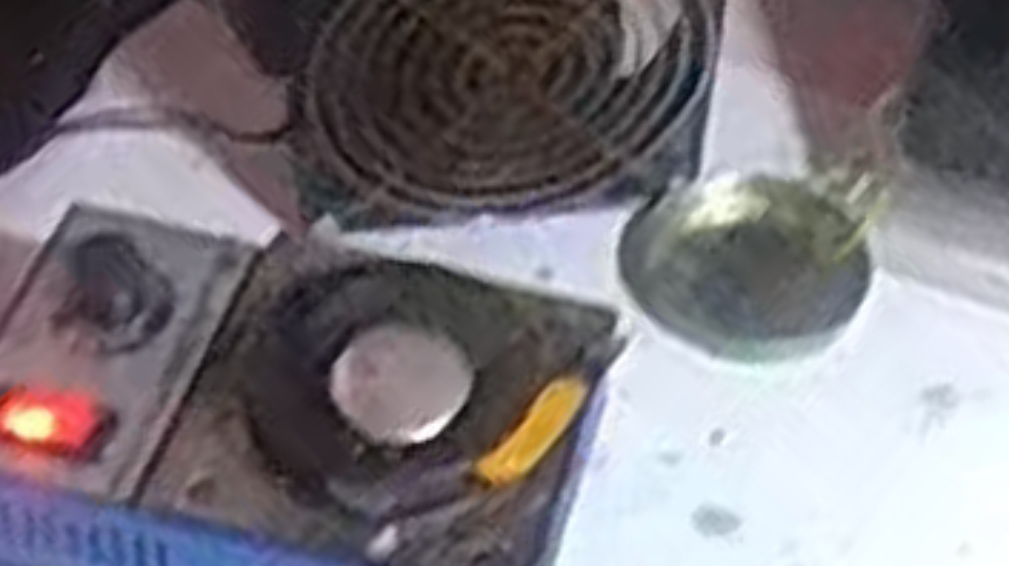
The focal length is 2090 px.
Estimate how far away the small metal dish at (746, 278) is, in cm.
61.6
